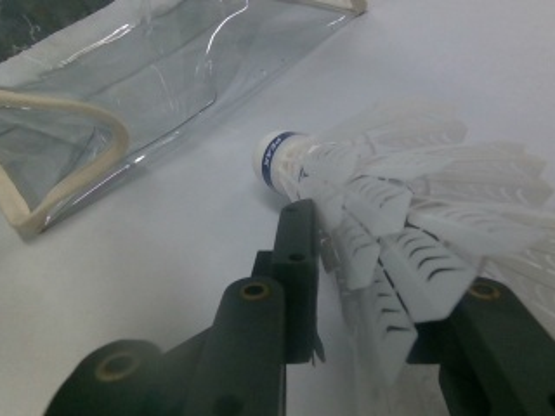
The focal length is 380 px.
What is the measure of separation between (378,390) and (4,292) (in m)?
0.169

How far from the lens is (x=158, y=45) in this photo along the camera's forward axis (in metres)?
0.313

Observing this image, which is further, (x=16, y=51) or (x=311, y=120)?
(x=16, y=51)

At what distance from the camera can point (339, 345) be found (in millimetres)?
110

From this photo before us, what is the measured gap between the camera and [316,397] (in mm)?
108

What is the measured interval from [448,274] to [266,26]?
10.20 inches

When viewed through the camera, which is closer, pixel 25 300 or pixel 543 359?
pixel 543 359

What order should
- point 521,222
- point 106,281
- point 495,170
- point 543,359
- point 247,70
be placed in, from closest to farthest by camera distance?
point 543,359, point 521,222, point 495,170, point 106,281, point 247,70

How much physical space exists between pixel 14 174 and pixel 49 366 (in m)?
0.131

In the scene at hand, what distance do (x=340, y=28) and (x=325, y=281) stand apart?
19.8 centimetres

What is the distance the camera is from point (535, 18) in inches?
7.68

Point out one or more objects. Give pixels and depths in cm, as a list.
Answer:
- shuttlecock (394, 215): 8.9 cm

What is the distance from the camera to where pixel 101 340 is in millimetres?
143

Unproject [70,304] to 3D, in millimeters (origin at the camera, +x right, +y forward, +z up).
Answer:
(-82, 159, -39)

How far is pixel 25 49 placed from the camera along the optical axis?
1.231ft

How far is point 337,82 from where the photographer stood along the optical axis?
0.208 metres

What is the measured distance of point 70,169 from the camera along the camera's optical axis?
212 mm

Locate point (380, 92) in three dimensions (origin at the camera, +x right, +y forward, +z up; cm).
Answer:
(5.4, 19.1, 6.0)
